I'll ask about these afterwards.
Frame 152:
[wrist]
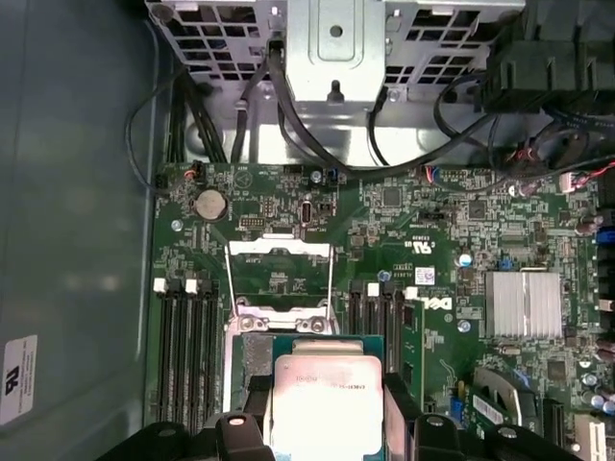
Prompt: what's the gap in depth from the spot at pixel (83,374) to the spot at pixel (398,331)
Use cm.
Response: roughly 6.0 centimeters

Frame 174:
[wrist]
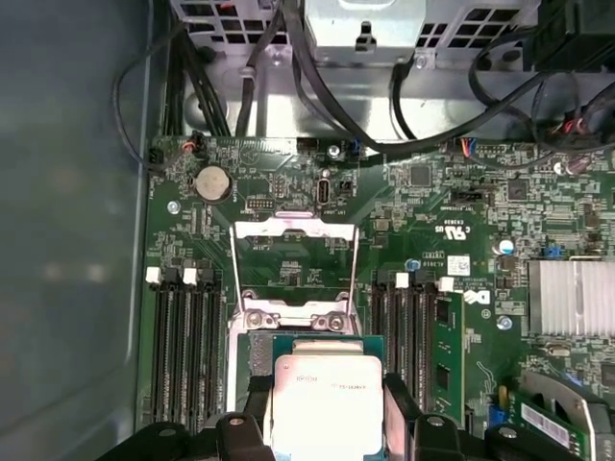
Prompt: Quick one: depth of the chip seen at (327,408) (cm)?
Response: roughly 14.7 centimeters

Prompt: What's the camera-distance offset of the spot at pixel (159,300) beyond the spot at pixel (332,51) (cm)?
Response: roughly 6.5 centimeters

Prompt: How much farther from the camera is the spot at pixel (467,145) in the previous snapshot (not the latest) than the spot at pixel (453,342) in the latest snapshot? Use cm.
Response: 8.1 centimeters

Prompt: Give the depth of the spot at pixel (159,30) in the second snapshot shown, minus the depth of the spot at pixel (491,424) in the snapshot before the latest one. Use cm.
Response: 3.5 centimeters

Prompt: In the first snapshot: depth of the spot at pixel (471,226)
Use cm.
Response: roughly 25.8 centimeters

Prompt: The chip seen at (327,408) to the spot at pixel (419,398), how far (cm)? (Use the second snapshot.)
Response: roughly 8.9 centimeters

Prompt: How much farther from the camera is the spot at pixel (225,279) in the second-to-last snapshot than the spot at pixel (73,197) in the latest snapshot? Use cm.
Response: 9.6 centimeters

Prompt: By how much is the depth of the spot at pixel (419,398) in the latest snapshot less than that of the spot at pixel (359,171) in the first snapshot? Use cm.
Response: 3.7 centimeters

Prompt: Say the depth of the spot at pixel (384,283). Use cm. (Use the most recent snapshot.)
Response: roughly 21.2 centimeters

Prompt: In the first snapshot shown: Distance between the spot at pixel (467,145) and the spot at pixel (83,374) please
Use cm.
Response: roughly 27.7 centimeters

